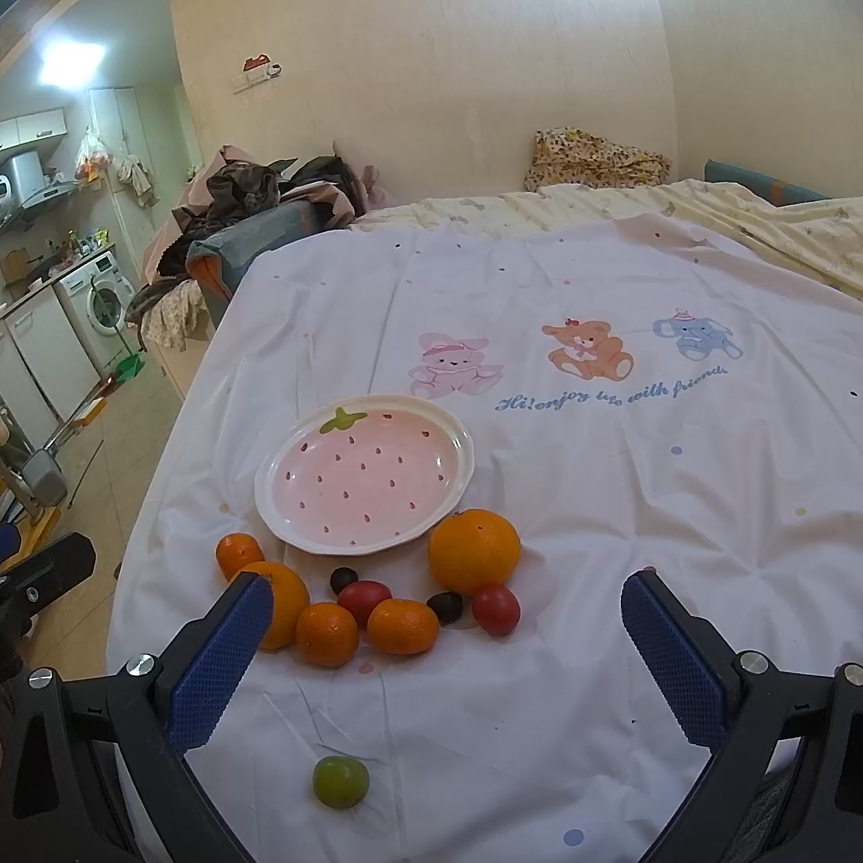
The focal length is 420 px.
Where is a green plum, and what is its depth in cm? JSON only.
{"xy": [340, 781], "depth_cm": 16.4}
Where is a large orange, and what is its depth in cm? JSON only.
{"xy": [474, 552], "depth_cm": 26.6}
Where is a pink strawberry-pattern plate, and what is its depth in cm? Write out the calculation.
Pixel: (366, 475)
Edge pixels: (258, 510), (472, 439)
Apparent size = √((472 - 258)² + (510 - 439)²) = 225 px
Real size ≈ 19.8 cm
Distance from the camera = focal length · real size / apparent size = 420 · 19.8 / 225 = 37.0 cm
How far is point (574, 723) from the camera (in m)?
0.188
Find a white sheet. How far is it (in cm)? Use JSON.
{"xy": [602, 479], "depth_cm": 33.4}
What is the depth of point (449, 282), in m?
0.670
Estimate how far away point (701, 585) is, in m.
0.238
